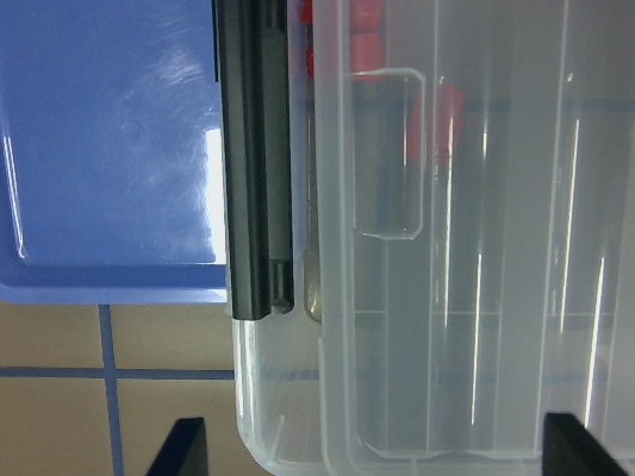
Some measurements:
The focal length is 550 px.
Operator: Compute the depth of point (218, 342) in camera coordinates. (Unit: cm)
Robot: 48.6 cm
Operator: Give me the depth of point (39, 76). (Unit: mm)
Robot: 436 mm
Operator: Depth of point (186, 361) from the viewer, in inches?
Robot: 19.4 in
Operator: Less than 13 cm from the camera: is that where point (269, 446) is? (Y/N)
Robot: N
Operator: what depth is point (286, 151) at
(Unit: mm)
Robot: 278 mm
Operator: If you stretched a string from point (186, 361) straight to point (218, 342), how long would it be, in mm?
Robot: 35 mm
